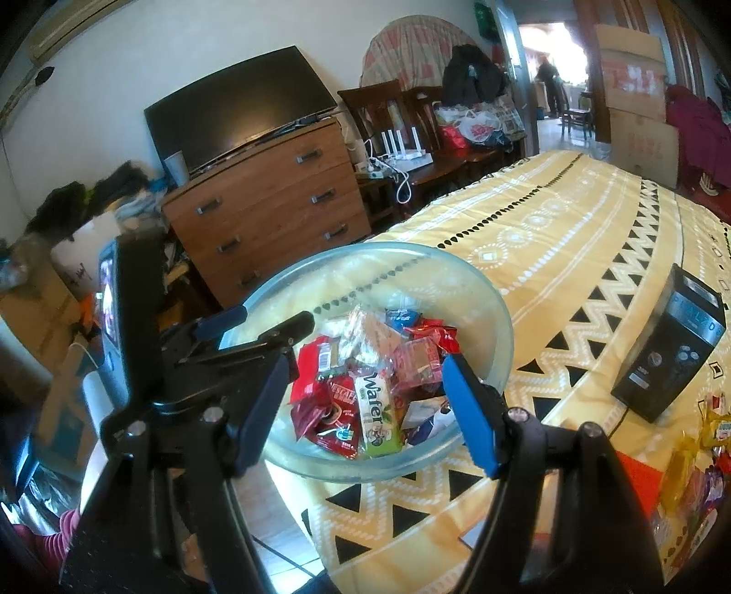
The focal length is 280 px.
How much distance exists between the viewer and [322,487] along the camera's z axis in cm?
26.2

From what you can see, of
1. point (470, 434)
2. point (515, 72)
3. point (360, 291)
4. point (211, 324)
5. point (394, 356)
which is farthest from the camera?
point (515, 72)

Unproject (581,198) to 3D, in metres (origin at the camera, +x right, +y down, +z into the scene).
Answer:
(0.627, -0.259, 0.582)

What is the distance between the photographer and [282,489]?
26.9 cm

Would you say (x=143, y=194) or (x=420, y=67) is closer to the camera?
(x=143, y=194)

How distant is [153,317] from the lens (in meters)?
0.105

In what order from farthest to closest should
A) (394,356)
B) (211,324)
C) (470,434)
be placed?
(394,356)
(211,324)
(470,434)

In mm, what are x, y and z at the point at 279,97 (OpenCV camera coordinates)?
(-371, -893, 1037)

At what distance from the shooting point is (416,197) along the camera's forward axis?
4.291 ft

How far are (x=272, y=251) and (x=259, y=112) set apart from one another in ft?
2.118

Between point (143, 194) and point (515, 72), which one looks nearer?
point (143, 194)

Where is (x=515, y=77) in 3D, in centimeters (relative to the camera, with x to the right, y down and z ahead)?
(111.7, -153.5, 135.2)

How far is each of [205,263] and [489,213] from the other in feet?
3.347

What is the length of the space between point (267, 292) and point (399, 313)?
20.3 centimetres

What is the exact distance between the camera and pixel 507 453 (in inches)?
2.46

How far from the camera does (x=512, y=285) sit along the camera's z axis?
445 millimetres

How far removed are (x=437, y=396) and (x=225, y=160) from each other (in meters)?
1.065

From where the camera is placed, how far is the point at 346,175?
114.2cm

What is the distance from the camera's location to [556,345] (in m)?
0.335

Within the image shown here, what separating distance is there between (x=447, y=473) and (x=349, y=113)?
5.339 ft

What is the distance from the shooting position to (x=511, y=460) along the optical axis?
5.8 cm

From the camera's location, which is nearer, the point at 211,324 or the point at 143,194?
the point at 211,324

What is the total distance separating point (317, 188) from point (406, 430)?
3.419 feet
